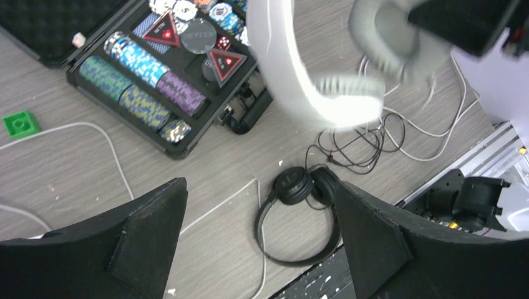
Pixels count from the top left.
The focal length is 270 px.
Prompt: In standard pixel coordinates, does the green brick at (20, 124) have a larger x-coordinate than the grey padded ear cup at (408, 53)?
Response: no

Prompt: If I poke the right side of the green brick at (20, 124), as seen in the image, does it move closer to the grey padded ear cup?
Response: no

Prompt: If y counts upward from the bottom of the image, does max(y of the grey padded ear cup, y of the green brick at (20, 124)) equal the y of the grey padded ear cup?
Response: yes

Prompt: Discarding the one that sits lower in the picture, which of the grey padded ear cup or the green brick at (20, 124) is kept?
Response: the grey padded ear cup

